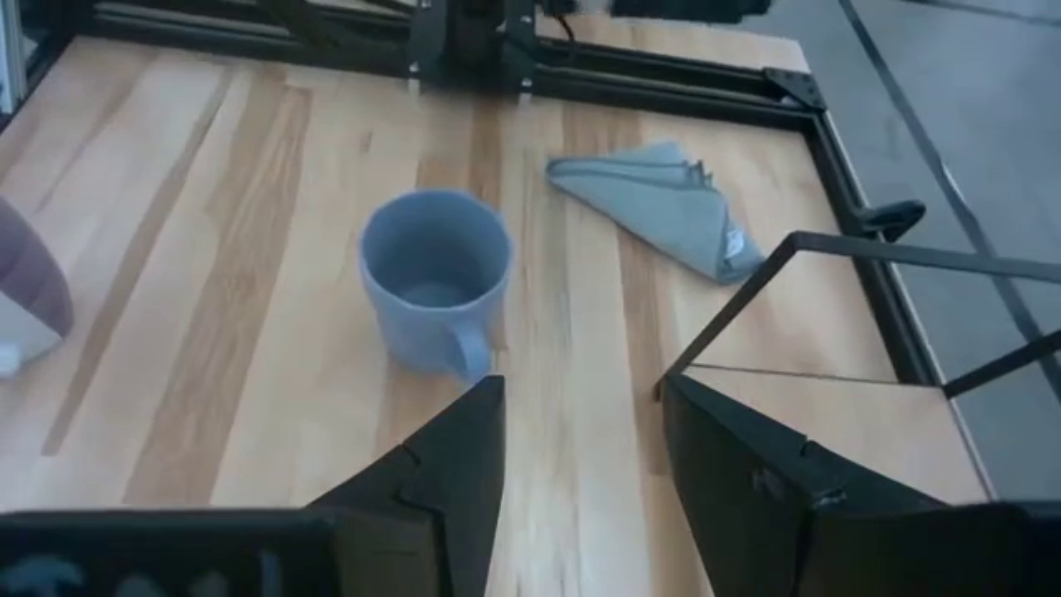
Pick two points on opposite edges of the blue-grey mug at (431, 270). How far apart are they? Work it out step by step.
Real span ~ 12.2 cm
Opposite edges: (412, 369), (447, 190)
Span in the image = sqrt((447 - 412)**2 + (369 - 190)**2) = 182 px
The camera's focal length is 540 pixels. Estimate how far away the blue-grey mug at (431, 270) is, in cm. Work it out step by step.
Depth = focal length * real span / span in the image = 540 * 12.2 / 182 = 36.2 cm
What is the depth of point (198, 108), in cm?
46.5
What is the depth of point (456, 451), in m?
0.072
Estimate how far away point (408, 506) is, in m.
0.058
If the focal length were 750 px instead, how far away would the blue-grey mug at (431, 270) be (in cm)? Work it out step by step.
Depth = focal length * real span / span in the image = 750 * 12.2 / 182 = 50.3 cm
